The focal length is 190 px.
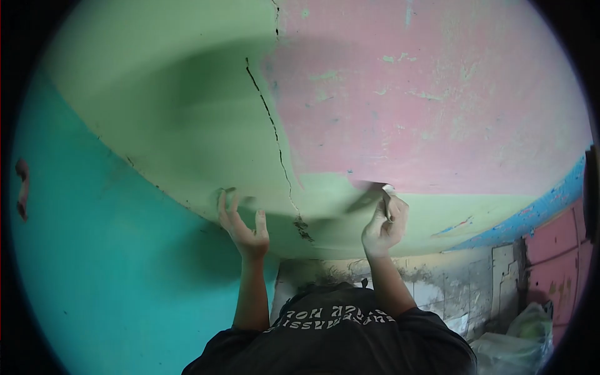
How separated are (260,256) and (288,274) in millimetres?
1166

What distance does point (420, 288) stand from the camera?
120.7 centimetres

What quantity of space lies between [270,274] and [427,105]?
139.2 centimetres

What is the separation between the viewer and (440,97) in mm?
163

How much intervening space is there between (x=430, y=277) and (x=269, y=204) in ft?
4.860

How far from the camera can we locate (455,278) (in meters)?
1.149

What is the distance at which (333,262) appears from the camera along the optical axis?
1451 millimetres

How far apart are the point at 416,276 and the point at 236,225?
149.4 cm

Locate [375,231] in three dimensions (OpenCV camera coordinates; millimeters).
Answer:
(131, 68, 334)

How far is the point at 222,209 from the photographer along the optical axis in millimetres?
386

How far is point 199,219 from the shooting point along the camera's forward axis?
0.591 meters

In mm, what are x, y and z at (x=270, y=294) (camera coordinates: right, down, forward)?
(-266, 783, 1357)

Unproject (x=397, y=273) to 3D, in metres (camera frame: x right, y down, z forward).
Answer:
(0.203, 0.173, 0.361)

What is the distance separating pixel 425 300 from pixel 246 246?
1516 millimetres

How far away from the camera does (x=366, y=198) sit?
1.360 feet

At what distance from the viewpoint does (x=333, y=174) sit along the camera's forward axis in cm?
34.5

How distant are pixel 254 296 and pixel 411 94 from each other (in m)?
0.488

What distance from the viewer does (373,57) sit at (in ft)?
0.460
